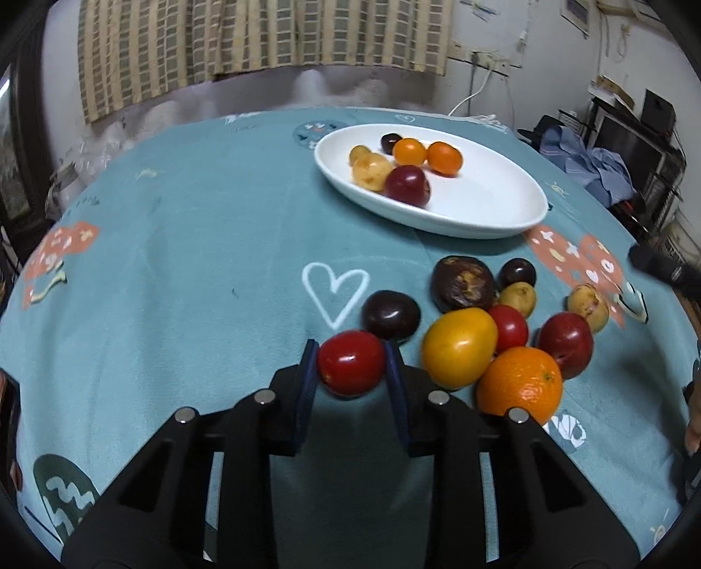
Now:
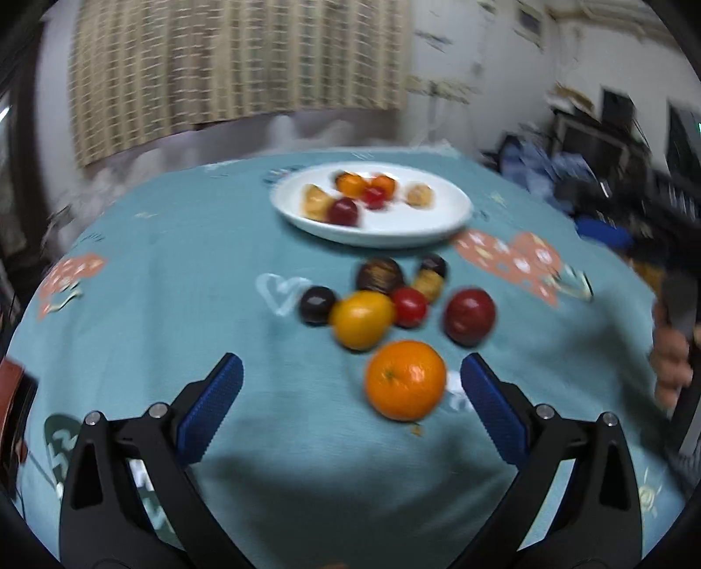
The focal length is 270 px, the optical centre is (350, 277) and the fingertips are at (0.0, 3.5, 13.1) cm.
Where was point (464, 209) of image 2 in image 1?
[540, 201]
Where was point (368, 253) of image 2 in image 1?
[436, 241]
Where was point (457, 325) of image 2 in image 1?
[557, 357]
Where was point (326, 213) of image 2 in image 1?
[384, 184]
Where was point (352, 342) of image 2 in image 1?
[456, 381]
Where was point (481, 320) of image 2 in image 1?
[581, 354]
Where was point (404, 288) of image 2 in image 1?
[501, 305]
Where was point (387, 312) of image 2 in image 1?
[493, 341]
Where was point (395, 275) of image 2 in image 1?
[484, 281]
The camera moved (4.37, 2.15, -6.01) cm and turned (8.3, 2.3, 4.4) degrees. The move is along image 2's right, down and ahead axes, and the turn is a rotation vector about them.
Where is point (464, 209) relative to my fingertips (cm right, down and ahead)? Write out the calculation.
Same point in image 1: (540, 201)
Lens distortion: too large to triangulate
Depth ≈ 30.9 cm
Right of the camera ≈ 14.3 cm
Down from the camera ≈ -8.6 cm
Offset = (right, down, depth) − fingertips = (14.3, -8.6, 30.9) − (0.0, 3.5, 13.1) = (14.3, -12.1, 17.8) cm
Between the fingers? no
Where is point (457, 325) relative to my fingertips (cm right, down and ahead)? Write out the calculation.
Same point in image 1: (557, 357)
Lens distortion: too large to triangulate
Depth ≈ 17.4 cm
Right of the camera ≈ 7.4 cm
Down from the camera ≈ 3.3 cm
Offset = (right, down, depth) − fingertips = (7.4, 3.3, 17.4) − (0.0, 3.5, 13.1) = (7.4, -0.2, 4.3) cm
Between the fingers? no
